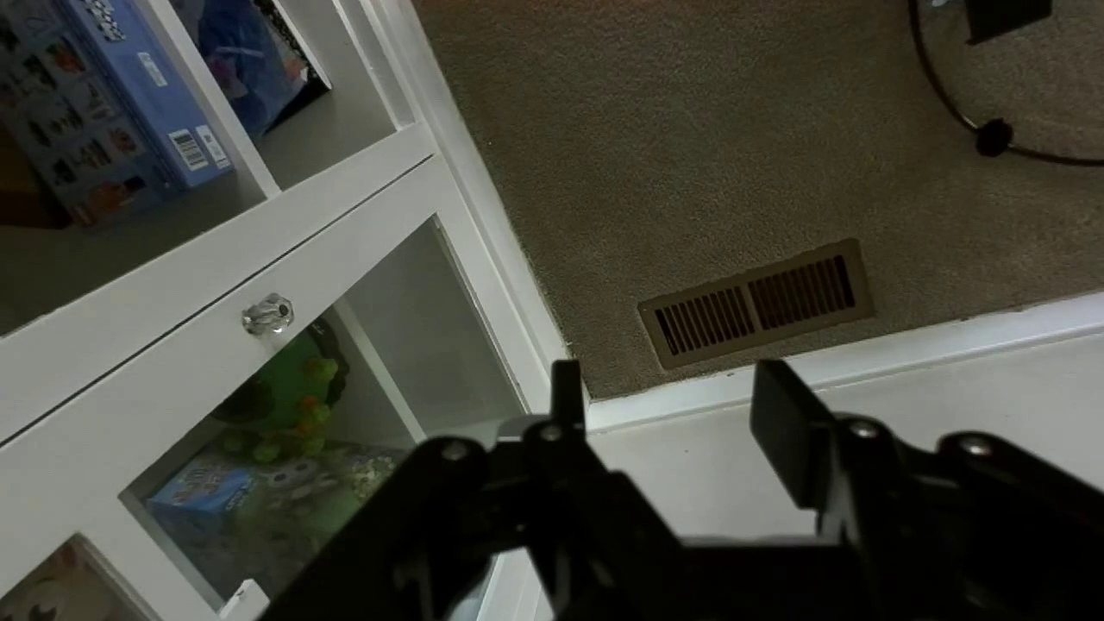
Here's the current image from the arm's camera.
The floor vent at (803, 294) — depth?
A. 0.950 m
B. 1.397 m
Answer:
A
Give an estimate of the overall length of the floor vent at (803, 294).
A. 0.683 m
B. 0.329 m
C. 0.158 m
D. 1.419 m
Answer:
B
